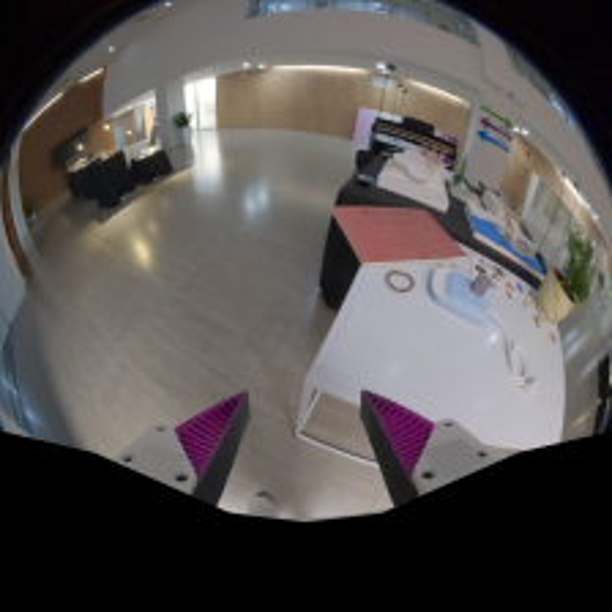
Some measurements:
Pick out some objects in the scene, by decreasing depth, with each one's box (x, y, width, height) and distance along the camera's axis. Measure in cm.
1. green potted plant: [172, 112, 19, 33]; 351.7 cm
2. black tablecloth: [131, 150, 41, 33]; 241.5 cm
3. black tablecloth: [320, 156, 221, 153]; 119.5 cm
4. white cloth: [377, 148, 71, 65]; 89.8 cm
5. blue mat: [470, 213, 74, 63]; 78.6 cm
6. red board: [333, 208, 134, 54]; 63.1 cm

